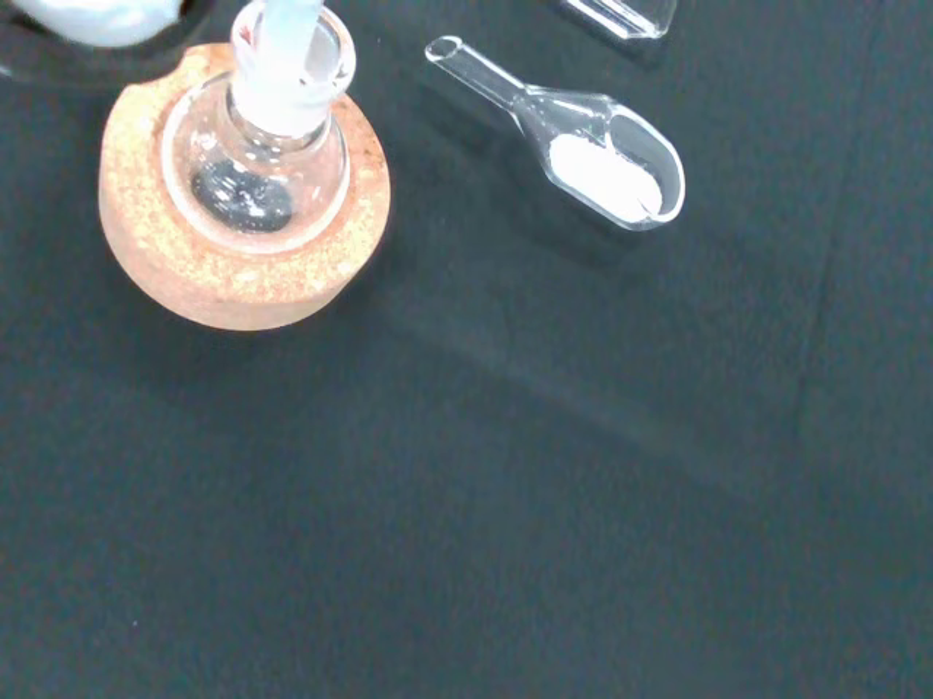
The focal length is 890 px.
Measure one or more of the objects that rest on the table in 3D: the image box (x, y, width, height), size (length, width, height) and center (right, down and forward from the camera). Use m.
glass weighing funnel: [426, 36, 259, 196]; [0.104, 0.031, 0.024]; [0.033, -0.078, 0.319] m

